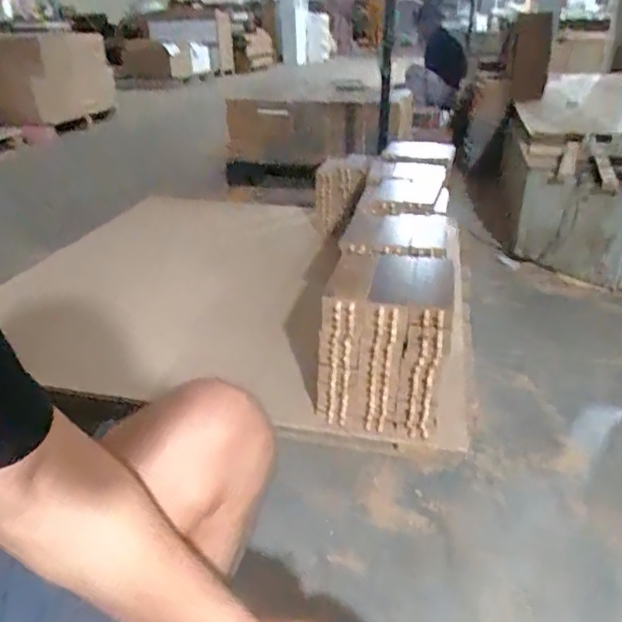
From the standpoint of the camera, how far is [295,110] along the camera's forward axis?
2.37m

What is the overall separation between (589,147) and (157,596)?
6.145ft

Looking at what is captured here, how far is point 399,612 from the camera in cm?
78.4

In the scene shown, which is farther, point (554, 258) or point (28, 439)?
point (554, 258)

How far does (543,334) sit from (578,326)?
3.75 inches

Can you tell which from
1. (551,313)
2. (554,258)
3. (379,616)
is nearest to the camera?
(379,616)

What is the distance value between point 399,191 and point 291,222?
0.63 metres

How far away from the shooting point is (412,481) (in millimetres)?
990

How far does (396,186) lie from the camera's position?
147.0 centimetres

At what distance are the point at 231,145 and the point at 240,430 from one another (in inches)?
96.49

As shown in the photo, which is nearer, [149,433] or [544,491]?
[149,433]

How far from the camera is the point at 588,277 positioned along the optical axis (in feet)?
5.57

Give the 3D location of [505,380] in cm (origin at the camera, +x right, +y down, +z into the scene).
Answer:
(46.5, 16.7, 126.3)

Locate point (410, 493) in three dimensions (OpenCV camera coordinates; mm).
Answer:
(182, 335, 971)

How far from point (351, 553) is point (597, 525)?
433 mm

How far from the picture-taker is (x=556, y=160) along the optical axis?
73.01 inches

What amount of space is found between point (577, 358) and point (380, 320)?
2.941 feet

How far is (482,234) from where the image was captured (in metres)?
2.05

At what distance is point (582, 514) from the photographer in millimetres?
937

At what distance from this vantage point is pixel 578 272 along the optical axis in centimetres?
171.2

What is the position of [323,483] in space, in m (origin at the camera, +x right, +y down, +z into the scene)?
(0.024, 0.320, 0.981)

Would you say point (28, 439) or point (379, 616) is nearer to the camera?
point (28, 439)

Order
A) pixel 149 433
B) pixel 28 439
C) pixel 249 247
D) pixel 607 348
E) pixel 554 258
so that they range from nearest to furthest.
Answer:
pixel 28 439
pixel 149 433
pixel 607 348
pixel 554 258
pixel 249 247
